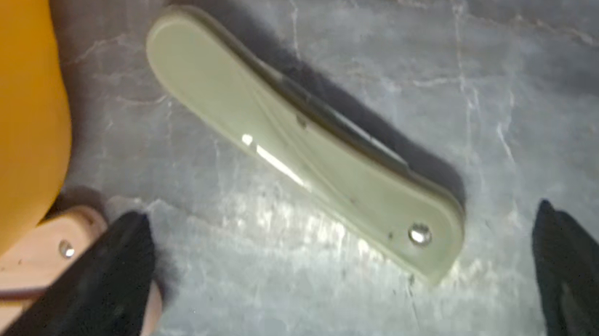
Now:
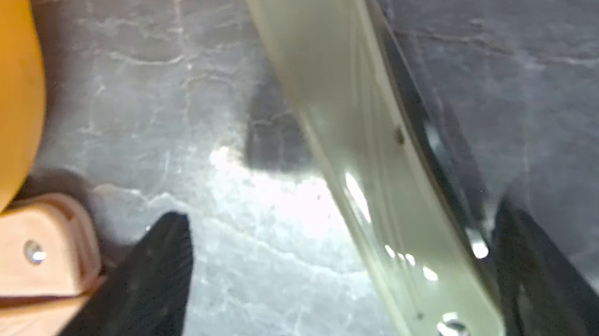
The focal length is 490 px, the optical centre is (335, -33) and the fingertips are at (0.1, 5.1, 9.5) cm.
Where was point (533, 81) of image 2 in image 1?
[395, 98]
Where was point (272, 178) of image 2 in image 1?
[231, 182]
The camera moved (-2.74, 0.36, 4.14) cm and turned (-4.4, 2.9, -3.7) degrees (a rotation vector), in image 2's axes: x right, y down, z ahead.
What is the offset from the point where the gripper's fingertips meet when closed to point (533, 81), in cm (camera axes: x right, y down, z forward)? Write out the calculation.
Same point in image 1: (395, 98)
Lens distortion: small
With the camera's turn undone = (395, 98) rotated by (4.4, -2.9, 3.7) degrees = (362, 61)
Parallax in x = 362 - 533 = -171 px
Pixels from centre = 362 - 335 = 27 px
Depth = (focal length * move right - pixels from centre * move ahead) / parallax = (490 * (-2.74) - 27 * 4.14) / (-171) = (-1342.6 - 111.78) / (-171) = -1454.38 / (-171) = 8.5 cm
Right of the camera = (x - centre x) * depth / focal length = (533 - 335) * 8.5 / 490 = 3.4 cm
Down from the camera = (y - centre y) * depth / focal length = (81 - (-33)) * 8.5 / 490 = 2.0 cm
From the fingertips = (right, down, depth) - fingertips = (3.4, 2.0, 8.5) - (0.1, 5.1, 9.5) = (3.3, -3.1, -1.0) cm
If I closed now, would that point be between the fingertips? no
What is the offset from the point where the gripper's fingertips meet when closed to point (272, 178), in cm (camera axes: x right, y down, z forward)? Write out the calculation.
Same point in image 1: (231, 182)
Lens distortion: small
With the camera's turn undone = (231, 182) rotated by (4.4, -2.9, 3.7) degrees = (196, 133)
Parallax in x = 196 - 272 = -76 px
Pixels from centre = 196 - 335 = -139 px
Depth = (focal length * move right - pixels from centre * move ahead) / parallax = (490 * (-2.74) - (-139) * 4.14) / (-76) = (-1342.6 - (-575.46)) / (-76) = -767.14 / (-76) = 10.1 cm
Right of the camera: about -1.3 cm
Down from the camera: about 4.1 cm
From the fingertips = (right, down, depth) - fingertips = (-1.3, 4.1, 10.1) - (0.1, 5.1, 9.5) = (-1.4, -1.0, 0.6) cm
If I closed now, would that point be between the fingertips? maybe
